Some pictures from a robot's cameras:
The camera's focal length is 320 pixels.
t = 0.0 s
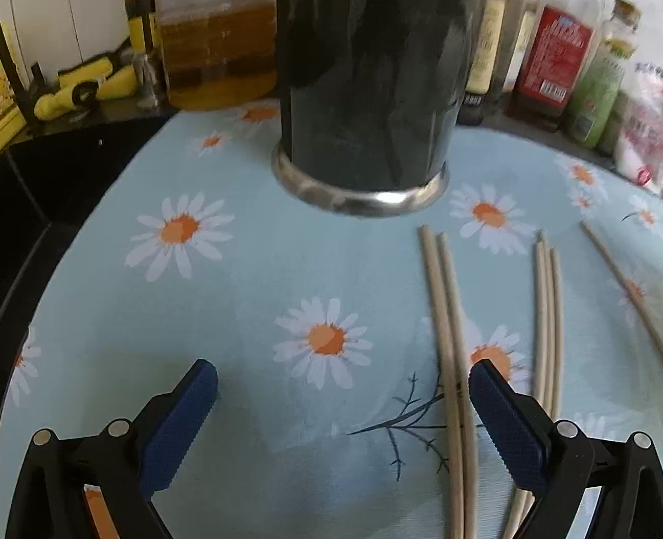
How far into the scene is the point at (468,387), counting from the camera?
It's 4.6 inches away.

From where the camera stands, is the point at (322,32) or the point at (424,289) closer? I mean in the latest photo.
Should be the point at (322,32).

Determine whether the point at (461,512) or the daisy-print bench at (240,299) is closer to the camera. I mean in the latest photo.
The closer one is the point at (461,512).

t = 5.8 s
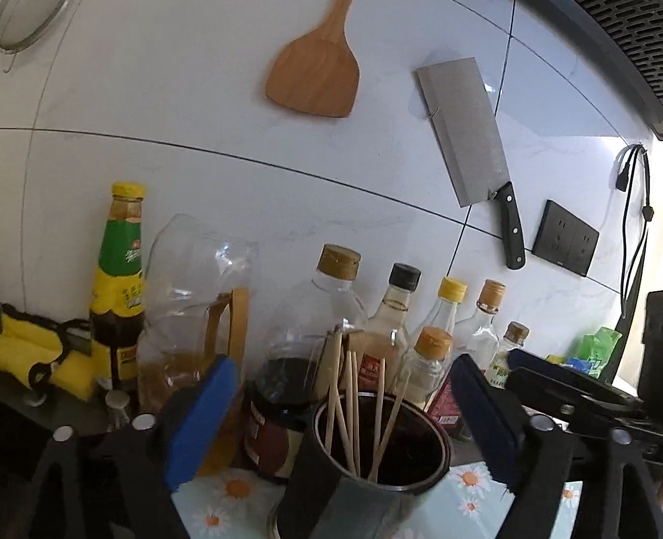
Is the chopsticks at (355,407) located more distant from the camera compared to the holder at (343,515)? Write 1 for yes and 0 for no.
1

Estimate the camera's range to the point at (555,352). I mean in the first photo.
Maybe 4.9 inches.

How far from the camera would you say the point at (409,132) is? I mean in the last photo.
It's about 12.9 inches away.

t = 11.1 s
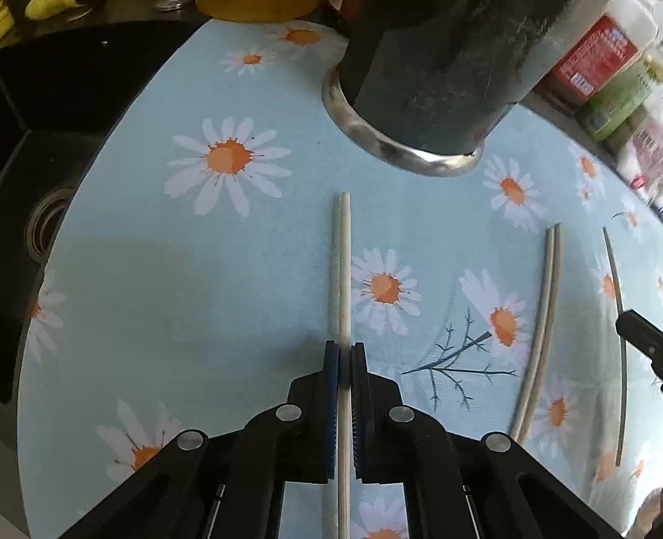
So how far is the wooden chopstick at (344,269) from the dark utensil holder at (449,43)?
Around 4.4 inches, point to point.

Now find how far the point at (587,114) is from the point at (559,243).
Just about 9.4 inches.

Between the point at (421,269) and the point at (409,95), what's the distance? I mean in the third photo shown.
Straight line: 3.4 inches.

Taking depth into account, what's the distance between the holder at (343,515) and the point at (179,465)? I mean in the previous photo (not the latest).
Close to 5.7 inches.

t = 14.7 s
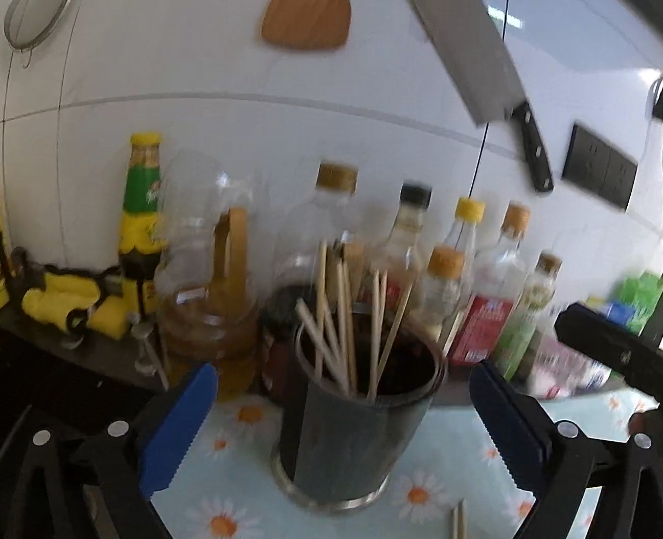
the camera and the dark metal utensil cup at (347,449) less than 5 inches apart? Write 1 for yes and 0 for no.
0

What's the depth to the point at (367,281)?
Looks like 10.3 inches.

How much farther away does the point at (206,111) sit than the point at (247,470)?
It's 2.6 inches farther away.

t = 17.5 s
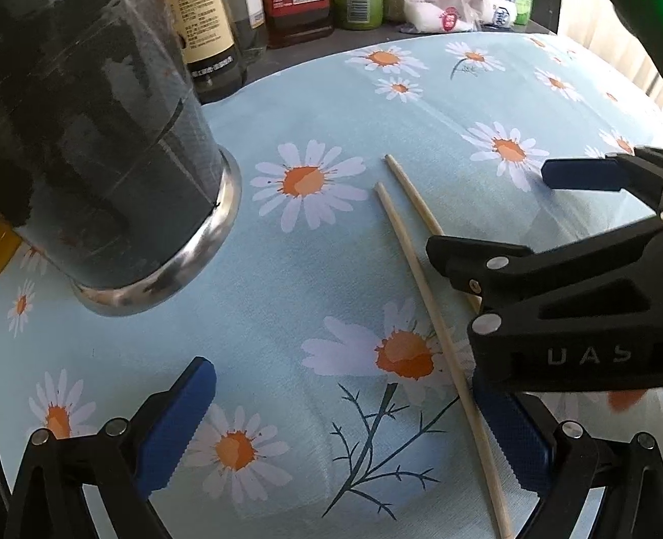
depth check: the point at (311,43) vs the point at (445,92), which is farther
Probably the point at (311,43).

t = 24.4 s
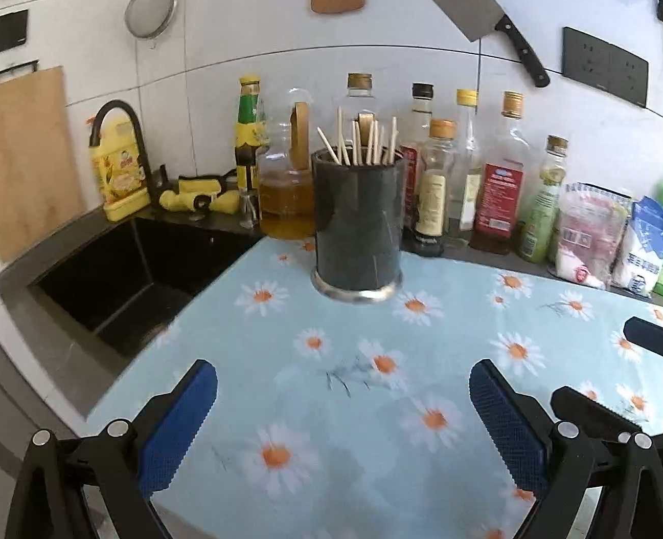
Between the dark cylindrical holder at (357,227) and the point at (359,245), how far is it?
About 0.9 inches apart.

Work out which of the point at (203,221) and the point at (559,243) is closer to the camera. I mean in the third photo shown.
Looks like the point at (203,221).

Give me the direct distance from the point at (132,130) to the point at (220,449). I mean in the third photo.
I get 6.7 inches.

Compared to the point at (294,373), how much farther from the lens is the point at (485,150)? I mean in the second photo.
Close to 2.3 inches.

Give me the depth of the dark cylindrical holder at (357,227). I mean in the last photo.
Looks like 12.8 inches.

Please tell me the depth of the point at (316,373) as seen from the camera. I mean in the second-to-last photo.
4.4 inches.

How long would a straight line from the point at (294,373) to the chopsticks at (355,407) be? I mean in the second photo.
Estimated: 2.9 inches.

